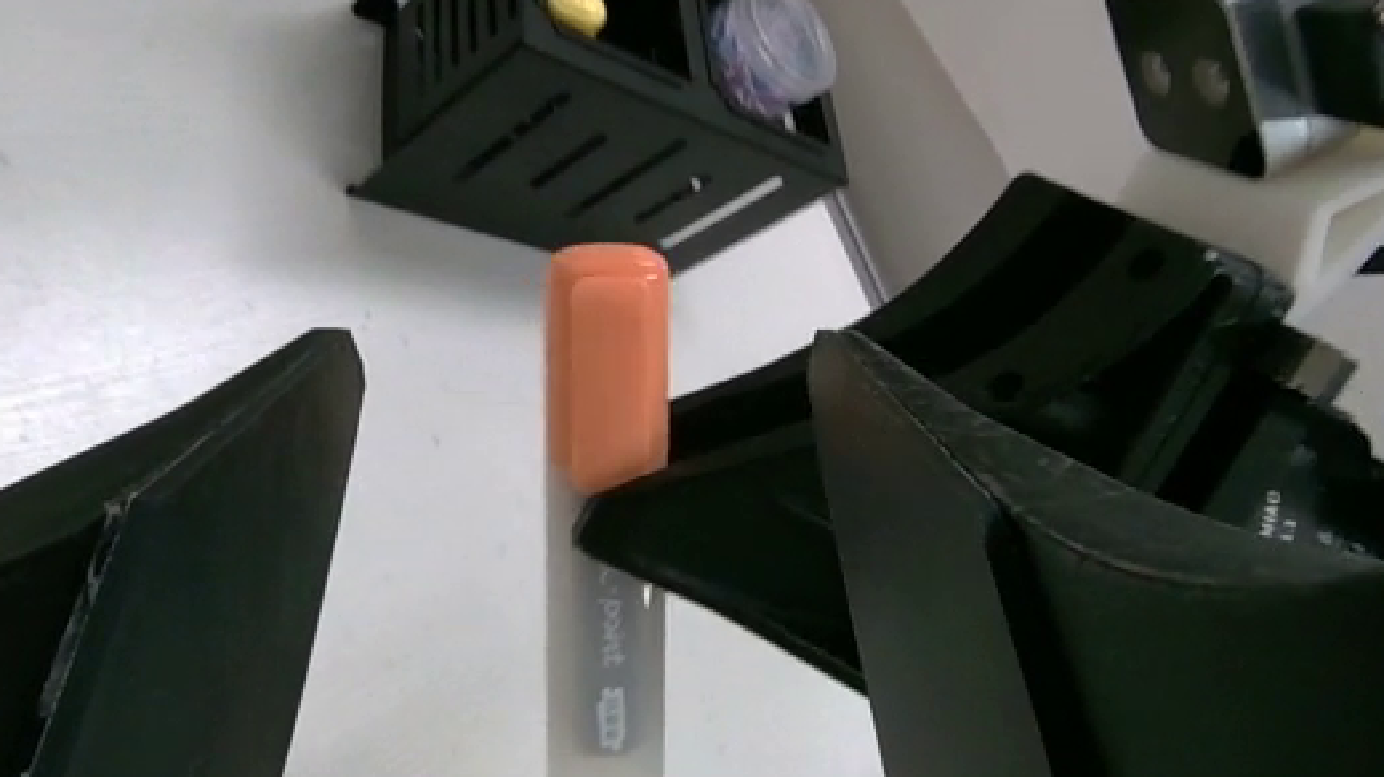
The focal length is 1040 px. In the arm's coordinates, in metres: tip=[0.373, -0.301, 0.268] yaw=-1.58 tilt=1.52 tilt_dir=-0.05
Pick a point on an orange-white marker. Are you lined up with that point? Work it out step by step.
Orange-white marker: pixel (605, 307)
Going straight down, the gripper lands at: (45, 664)
Error right in the image ≈ 0.024 m
Error up in the image ≈ 0.027 m
Image right, in the arm's axes = (cos(yaw), sin(yaw)) = (cos(-1.58), sin(-1.58)) = (-0.009, -1.000)
Image up, in the arm's axes = (-sin(yaw), cos(yaw)) = (1.000, -0.009)
Move = error right × image right + error up × image up = 0.024 × (-0.009, -1.000) + 0.027 × (1.000, -0.009) = (0.027, -0.024) m
New position = tip + move = (0.373, -0.301) + (0.027, -0.024) = (0.400, -0.325) m
Length of the move = √(0.027² + (-0.024)²) = 0.036 m
Lined up (within 0.02 m)? 0.036 ≥ 0.02, so no
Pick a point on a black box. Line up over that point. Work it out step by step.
Black box: pixel (541, 134)
Going straight down, the gripper lands at: (45, 664)
Error right in the image ≈ 0.104 m
Error up in the image ≈ 0.204 m
Image right, in the arm's axes = (cos(yaw), sin(yaw)) = (cos(-1.58), sin(-1.58)) = (-0.009, -1.000)
Image up, in the arm's axes = (-sin(yaw), cos(yaw)) = (1.000, -0.009)
Move = error right × image right + error up × image up = 0.104 × (-0.009, -1.000) + 0.204 × (1.000, -0.009) = (0.203, -0.106) m
New position = tip + move = (0.373, -0.301) + (0.203, -0.106) = (0.576, -0.407) m
Length of the move = √(0.203² + (-0.106)²) = 0.229 m
Lined up already (within 0.02 m)? 0.229 ≥ 0.02, so no
